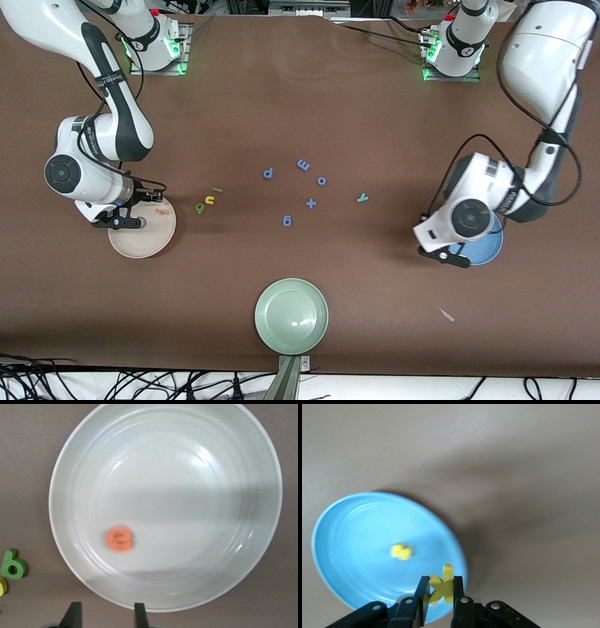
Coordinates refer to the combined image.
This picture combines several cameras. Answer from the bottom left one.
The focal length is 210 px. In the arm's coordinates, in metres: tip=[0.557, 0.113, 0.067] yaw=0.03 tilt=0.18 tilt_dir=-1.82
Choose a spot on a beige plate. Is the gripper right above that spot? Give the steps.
Beige plate: at (232, 459)
Going straight down, the gripper lands at: (114, 579)
Gap right in the image ≈ 0.104 m
Gap up in the image ≈ 0.115 m
Image right, in the arm's axes = (cos(yaw), sin(yaw)) = (cos(0.03), sin(0.03)) = (1.000, 0.030)
Image up, in the arm's axes = (-sin(yaw), cos(yaw)) = (-0.030, 1.000)
Move = gap right × image right + gap up × image up = 0.104 × (1.000, 0.030) + 0.115 × (-0.030, 1.000) = (0.101, 0.118) m
Target = tip + move = (0.557, 0.113) + (0.101, 0.118) = (0.658, 0.231) m
Distance to move = √(0.101² + 0.118²) = 0.155 m
Lined up (within 0.02 m)? 0.155 ≥ 0.02, so no
